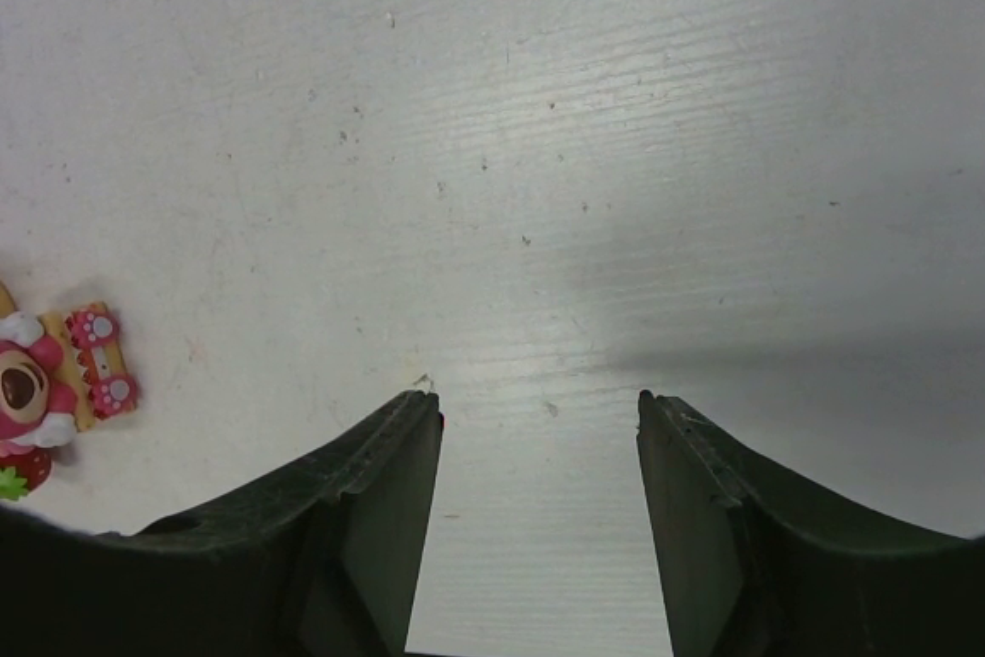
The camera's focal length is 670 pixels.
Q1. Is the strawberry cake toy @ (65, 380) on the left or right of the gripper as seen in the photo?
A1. left

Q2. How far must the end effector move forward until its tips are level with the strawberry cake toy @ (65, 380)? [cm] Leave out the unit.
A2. 5.2

